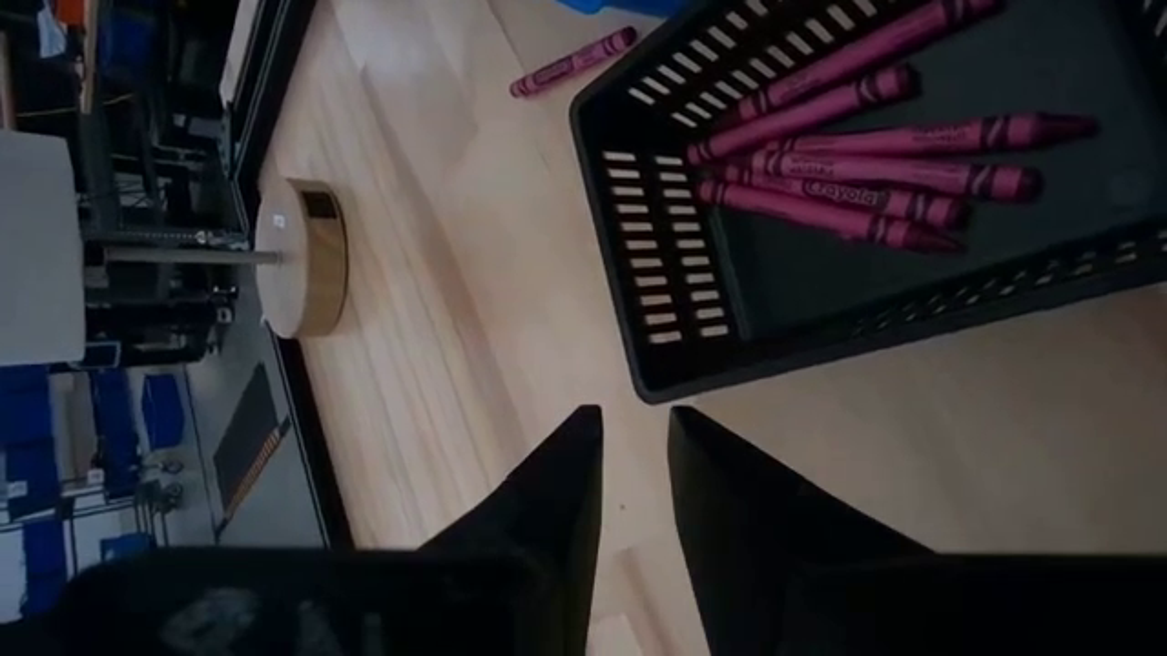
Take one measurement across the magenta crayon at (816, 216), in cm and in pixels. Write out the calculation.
Real size ≈ 9.0 cm
Endpoints: (699, 192), (962, 247)
Apparent size = √((962 - 699)² + (247 - 192)²) = 269 px
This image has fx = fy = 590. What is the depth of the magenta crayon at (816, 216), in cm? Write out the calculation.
Depth = focal length × real size / apparent size = 590 × 9.0 / 269 = 19.7 cm
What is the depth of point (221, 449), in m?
4.18
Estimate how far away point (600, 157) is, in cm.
21.0
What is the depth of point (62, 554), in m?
4.54
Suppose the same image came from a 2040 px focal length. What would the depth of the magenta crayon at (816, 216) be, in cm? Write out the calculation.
Depth = focal length × real size / apparent size = 2040 × 9.0 / 269 = 68.3 cm
